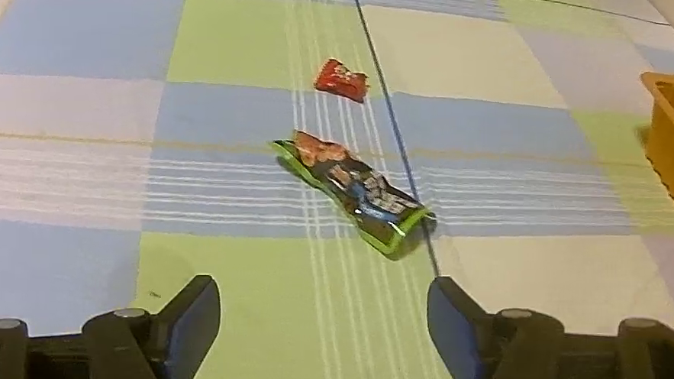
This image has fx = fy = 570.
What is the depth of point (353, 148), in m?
0.407
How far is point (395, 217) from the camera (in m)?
0.340
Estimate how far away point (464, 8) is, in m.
0.596
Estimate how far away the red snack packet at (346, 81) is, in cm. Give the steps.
Actual size ≈ 3.9 cm
Opposite edges: (320, 72), (367, 88)
Size in the image = √((367 - 320)² + (88 - 72)²) = 50 px
Depth = focal length × actual size / size in the image = 570 × 3.9 / 50 = 44.5 cm
